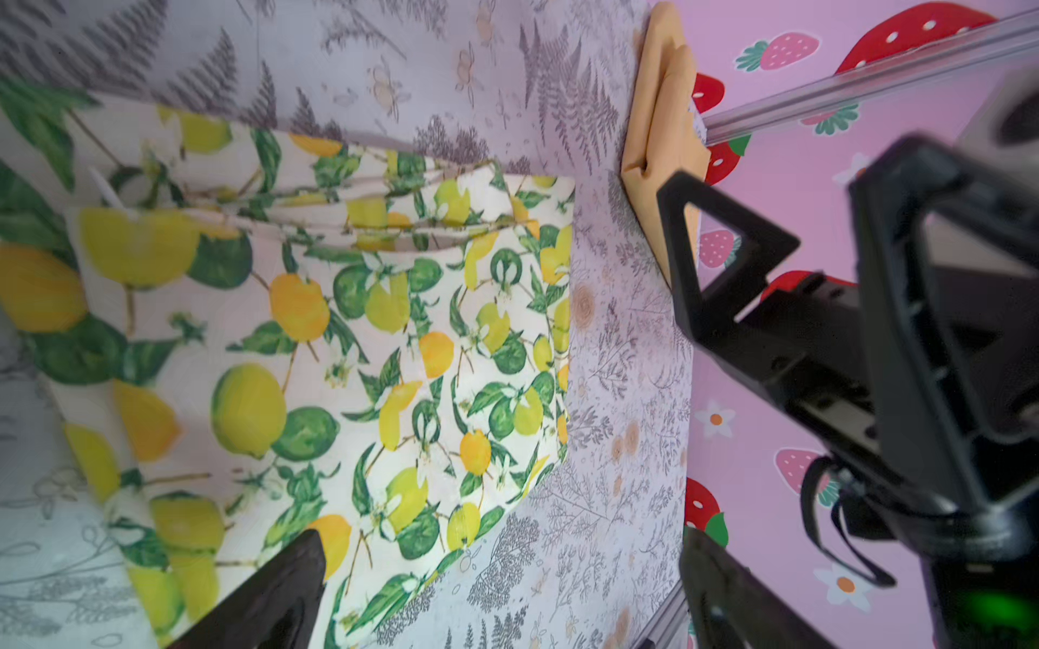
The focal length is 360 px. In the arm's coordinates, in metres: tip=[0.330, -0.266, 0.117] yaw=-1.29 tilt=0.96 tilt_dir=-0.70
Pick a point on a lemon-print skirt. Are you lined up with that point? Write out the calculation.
Lemon-print skirt: at (290, 309)
Where the gripper would land, going straight down: (361, 473)
Gap right in the picture ≈ -0.026 m
Gap up in the picture ≈ 0.059 m
Picture right, in the arm's axes = (cos(yaw), sin(yaw)) = (cos(-1.29), sin(-1.29)) = (0.277, -0.961)
Picture up, in the arm's axes = (-sin(yaw), cos(yaw)) = (0.961, 0.277)
Move = gap right * picture right + gap up * picture up = -0.026 * (0.277, -0.961) + 0.059 * (0.961, 0.277) = (0.049, 0.041) m
Goal = tip + move = (0.330, -0.266) + (0.049, 0.041) = (0.379, -0.225) m
Length of the move = sqrt(0.049^2 + 0.041^2) = 0.064 m
Lined up (within 0.02 m)? 0.064 >= 0.02, so no
